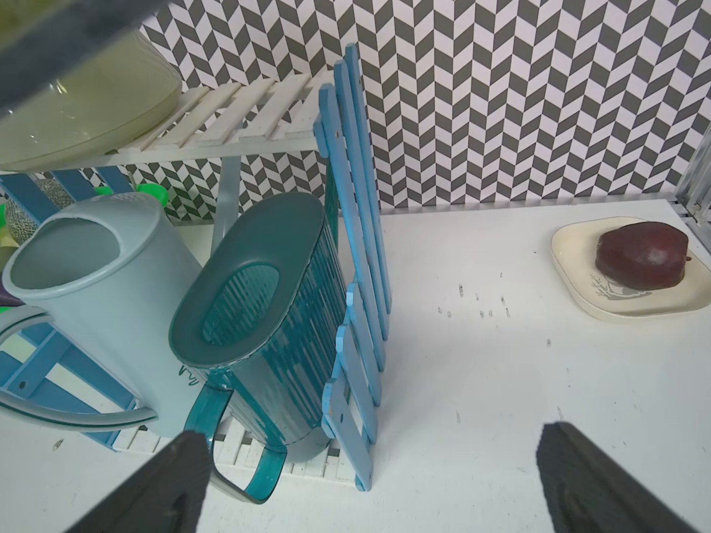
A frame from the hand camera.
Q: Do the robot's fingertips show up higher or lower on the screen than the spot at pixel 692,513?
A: Higher.
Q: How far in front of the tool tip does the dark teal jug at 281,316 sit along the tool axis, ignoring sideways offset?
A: 11.2 cm.
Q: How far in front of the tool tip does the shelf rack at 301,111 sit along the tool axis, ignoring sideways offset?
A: 15.9 cm.
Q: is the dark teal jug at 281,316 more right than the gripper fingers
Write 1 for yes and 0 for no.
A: 0
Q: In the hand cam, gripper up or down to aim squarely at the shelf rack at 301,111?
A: Up.
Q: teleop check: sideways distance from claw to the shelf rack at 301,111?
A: Left by 2.4 cm.
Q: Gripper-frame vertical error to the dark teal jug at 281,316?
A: Down by 5.1 cm.
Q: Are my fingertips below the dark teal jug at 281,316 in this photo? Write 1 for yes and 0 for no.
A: 1.
